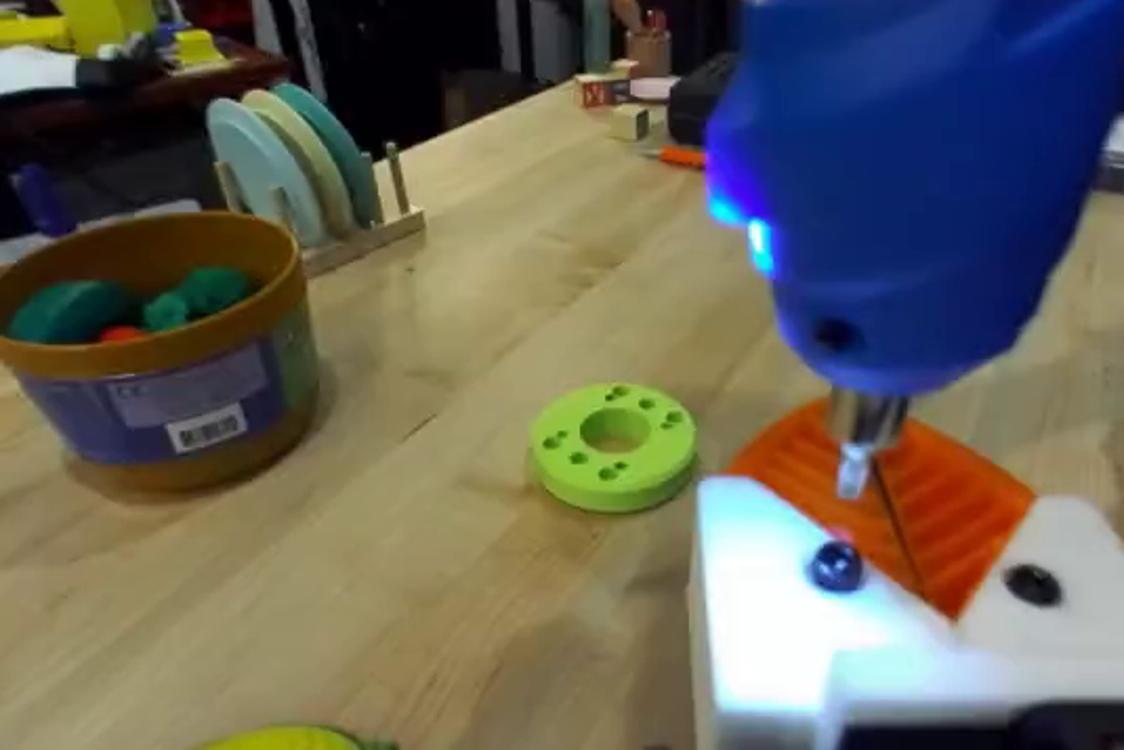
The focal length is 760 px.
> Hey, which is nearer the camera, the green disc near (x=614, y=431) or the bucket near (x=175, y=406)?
The bucket.
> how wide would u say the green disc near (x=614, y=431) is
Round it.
Around 3 inches.
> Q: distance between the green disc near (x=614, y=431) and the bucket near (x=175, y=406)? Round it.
Around 8 inches.
